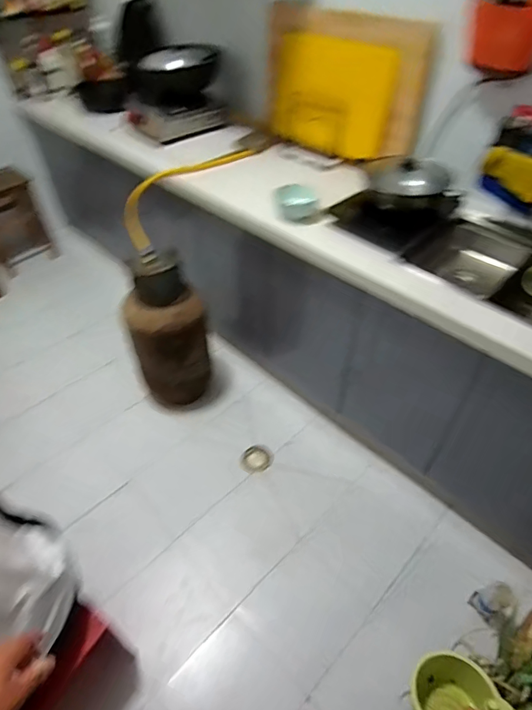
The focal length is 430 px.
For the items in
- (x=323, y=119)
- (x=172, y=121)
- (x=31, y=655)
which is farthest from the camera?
(x=172, y=121)

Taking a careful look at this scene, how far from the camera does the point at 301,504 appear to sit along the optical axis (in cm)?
159.9

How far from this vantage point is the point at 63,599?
3.072 ft

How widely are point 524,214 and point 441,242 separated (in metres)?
0.233

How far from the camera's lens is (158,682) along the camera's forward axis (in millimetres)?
1246

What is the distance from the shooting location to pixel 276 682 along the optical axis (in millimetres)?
1236

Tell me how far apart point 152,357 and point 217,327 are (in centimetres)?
54.9

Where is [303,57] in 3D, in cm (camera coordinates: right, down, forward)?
(13.7, -108.6, 158.2)

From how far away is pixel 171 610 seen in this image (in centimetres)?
136.3

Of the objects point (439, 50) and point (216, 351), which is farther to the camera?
point (216, 351)

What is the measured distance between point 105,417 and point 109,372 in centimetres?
29.8

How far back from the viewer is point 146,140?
6.139 ft

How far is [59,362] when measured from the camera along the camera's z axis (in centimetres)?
216.3

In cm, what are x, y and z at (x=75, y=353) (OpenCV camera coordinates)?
(-98.4, -0.8, 223.7)

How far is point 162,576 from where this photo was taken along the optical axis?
1.417 meters

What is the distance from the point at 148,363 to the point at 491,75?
4.703 feet

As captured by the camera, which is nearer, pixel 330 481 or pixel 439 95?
pixel 439 95

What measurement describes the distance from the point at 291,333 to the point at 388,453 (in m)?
0.663

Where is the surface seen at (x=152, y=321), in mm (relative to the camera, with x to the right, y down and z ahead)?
(-411, -122, 1559)

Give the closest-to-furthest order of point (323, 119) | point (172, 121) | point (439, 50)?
point (439, 50), point (323, 119), point (172, 121)

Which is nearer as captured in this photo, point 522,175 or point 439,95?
point 522,175

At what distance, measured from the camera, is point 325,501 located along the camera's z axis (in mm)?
1607

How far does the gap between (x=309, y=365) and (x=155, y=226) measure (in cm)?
96.6
